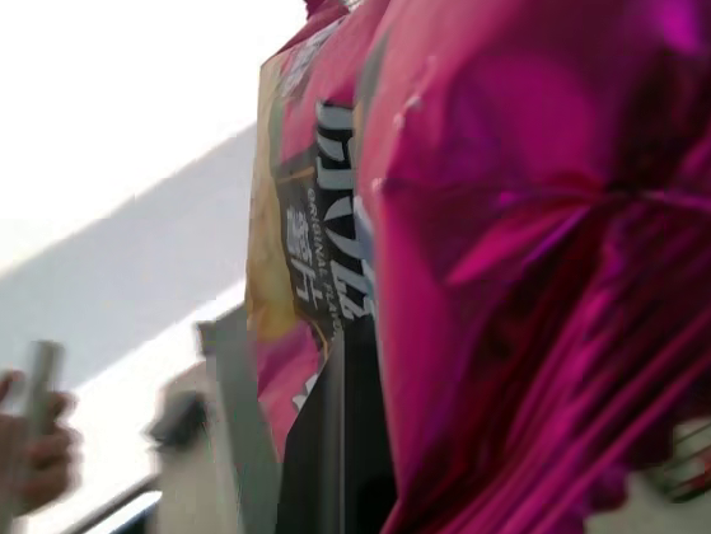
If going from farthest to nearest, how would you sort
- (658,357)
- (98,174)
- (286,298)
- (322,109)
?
1. (98,174)
2. (286,298)
3. (322,109)
4. (658,357)

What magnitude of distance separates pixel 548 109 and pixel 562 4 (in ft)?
0.045

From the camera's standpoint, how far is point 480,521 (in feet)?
0.197

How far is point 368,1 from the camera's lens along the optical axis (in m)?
0.094

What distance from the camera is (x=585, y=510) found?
56 mm

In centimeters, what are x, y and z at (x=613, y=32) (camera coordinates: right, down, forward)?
(3.2, -2.9, 6.3)

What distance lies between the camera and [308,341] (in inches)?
5.03

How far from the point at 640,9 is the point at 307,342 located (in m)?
0.097

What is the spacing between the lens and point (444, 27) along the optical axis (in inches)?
2.94

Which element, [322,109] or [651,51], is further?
[322,109]

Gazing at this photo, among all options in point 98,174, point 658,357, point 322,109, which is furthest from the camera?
point 98,174

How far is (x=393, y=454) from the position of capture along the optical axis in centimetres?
6.3

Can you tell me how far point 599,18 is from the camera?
64 mm

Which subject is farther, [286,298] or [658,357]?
[286,298]

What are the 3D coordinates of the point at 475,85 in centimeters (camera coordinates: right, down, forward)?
(1.6, -2.4, 6.7)

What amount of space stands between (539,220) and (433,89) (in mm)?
23

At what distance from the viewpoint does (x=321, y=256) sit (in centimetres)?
11.1

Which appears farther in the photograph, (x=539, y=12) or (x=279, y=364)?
(x=279, y=364)

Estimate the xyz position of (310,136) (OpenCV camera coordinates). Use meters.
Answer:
(-0.009, -0.027, 0.103)

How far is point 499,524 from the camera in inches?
2.33

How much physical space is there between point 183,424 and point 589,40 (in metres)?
0.572

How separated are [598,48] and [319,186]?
5.6 cm

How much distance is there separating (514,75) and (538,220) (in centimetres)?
2.0
